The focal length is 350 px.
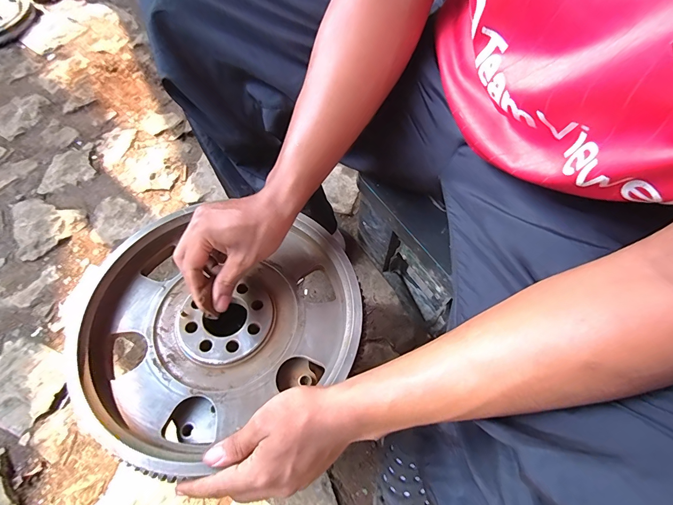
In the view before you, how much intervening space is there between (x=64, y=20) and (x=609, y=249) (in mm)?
1729

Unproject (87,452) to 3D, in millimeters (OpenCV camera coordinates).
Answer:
(-421, 339, 599)

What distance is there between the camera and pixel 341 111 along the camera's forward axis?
34.9 centimetres

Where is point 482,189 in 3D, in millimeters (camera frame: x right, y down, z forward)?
(143, -62, 347)

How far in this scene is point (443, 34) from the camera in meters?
0.358

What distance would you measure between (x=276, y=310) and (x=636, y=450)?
1.084 ft

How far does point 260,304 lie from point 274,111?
230 millimetres

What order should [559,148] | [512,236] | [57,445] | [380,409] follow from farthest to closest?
[57,445] > [512,236] > [380,409] > [559,148]

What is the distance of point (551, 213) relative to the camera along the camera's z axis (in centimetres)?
31.2

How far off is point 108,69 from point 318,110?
1121 mm

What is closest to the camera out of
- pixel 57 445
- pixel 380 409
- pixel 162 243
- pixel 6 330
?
pixel 380 409

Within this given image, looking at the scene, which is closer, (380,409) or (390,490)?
(380,409)

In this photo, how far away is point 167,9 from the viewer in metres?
0.365

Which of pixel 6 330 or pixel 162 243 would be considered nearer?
pixel 162 243

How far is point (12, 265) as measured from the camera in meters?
0.781

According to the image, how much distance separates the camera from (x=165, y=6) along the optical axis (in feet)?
1.196

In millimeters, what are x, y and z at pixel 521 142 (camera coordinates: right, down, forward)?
(148, -88, 283)

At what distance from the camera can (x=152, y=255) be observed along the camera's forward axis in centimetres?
44.8

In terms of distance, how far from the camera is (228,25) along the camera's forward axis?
0.377m

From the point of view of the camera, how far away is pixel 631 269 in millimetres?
206

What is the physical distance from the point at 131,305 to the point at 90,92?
0.977 metres

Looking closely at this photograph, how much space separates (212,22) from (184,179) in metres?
0.557

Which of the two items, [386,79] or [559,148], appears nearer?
[559,148]
